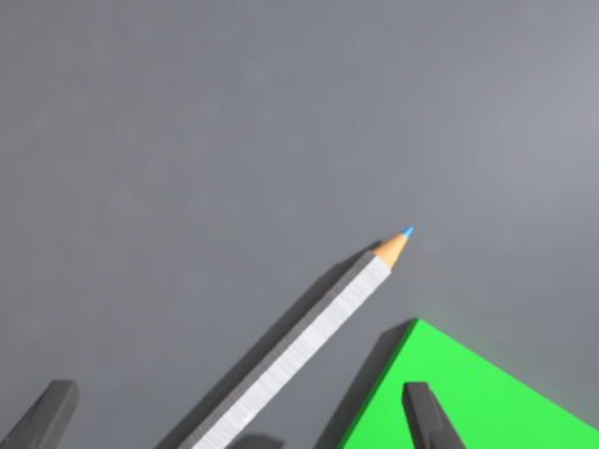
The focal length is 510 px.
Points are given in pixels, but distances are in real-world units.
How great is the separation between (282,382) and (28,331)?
0.078m

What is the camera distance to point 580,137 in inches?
6.67

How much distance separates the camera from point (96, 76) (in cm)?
15.9

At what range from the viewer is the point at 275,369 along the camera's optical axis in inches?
5.81

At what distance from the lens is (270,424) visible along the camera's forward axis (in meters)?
0.155

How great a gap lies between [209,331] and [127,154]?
2.38 inches

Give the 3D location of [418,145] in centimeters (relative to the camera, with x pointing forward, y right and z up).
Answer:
(16.5, 3.8, 2.5)

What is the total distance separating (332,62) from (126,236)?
8.5 centimetres

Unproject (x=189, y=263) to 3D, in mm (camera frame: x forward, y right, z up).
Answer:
(157, -34, -12)

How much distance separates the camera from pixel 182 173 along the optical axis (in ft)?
0.522

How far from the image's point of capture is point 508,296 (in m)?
0.164

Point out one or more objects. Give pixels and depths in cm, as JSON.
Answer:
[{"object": "pencil", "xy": [296, 347], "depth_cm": 14.8}]

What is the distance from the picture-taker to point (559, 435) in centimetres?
15.6

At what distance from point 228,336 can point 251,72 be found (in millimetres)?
83

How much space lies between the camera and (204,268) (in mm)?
157
